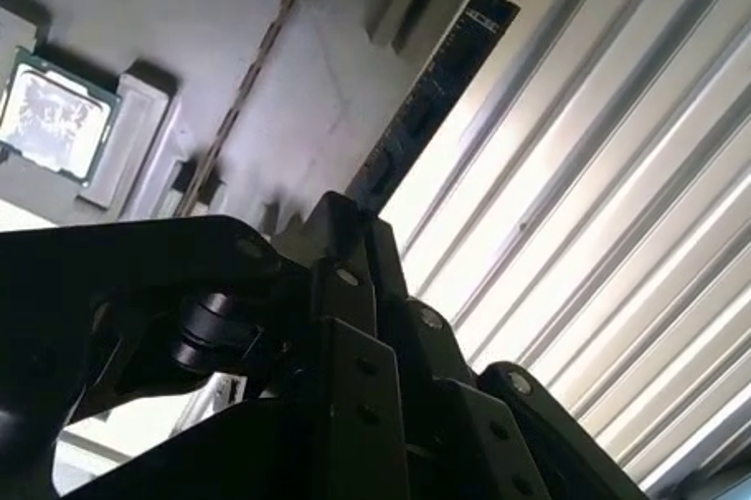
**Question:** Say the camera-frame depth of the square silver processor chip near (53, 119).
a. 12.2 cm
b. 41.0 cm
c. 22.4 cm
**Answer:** c

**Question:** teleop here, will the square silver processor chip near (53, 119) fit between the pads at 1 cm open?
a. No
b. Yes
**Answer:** a

